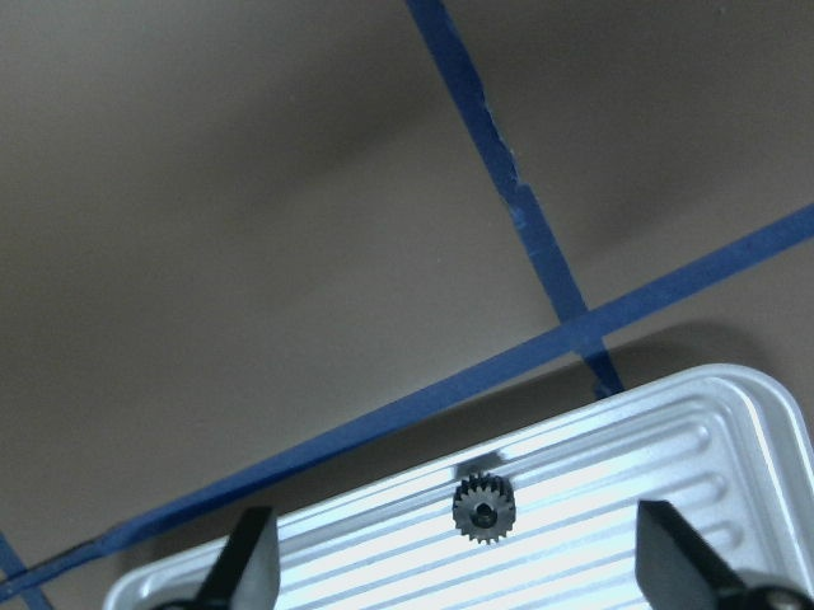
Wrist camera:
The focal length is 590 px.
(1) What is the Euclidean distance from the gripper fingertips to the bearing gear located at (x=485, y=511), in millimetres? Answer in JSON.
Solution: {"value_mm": 48}
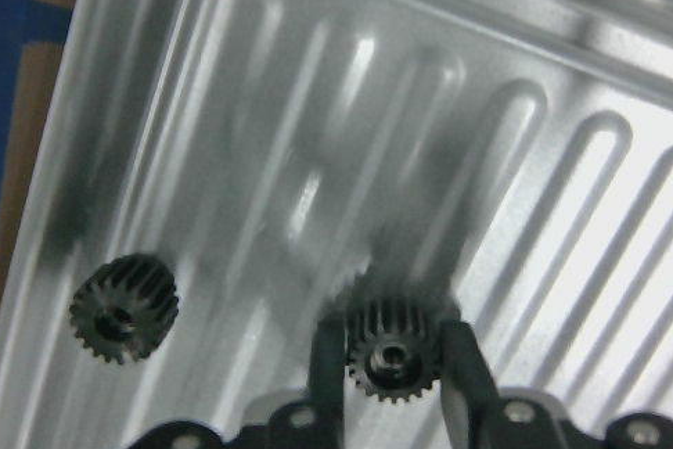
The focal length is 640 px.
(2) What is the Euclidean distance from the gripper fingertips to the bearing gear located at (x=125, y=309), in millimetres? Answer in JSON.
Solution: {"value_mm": 66}
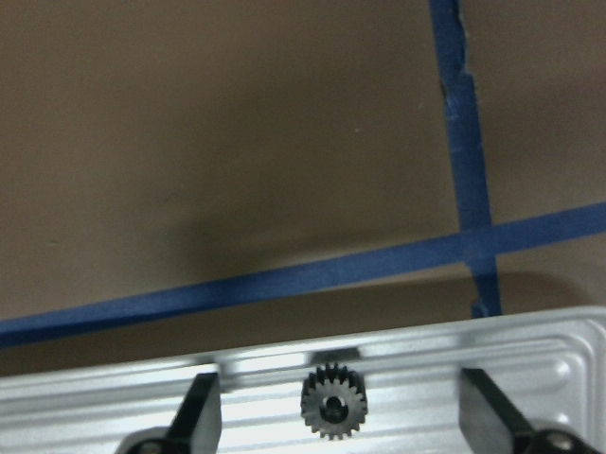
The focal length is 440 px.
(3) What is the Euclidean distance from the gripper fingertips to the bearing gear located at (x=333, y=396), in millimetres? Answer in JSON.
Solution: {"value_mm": 16}
